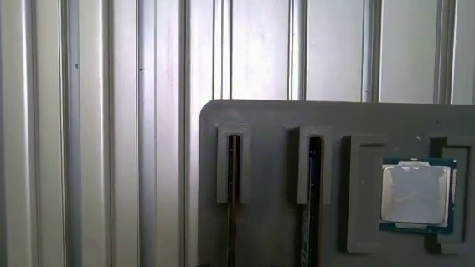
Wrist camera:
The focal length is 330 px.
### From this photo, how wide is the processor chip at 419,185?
approximately 3.4 centimetres

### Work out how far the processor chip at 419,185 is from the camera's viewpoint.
approximately 16.1 centimetres

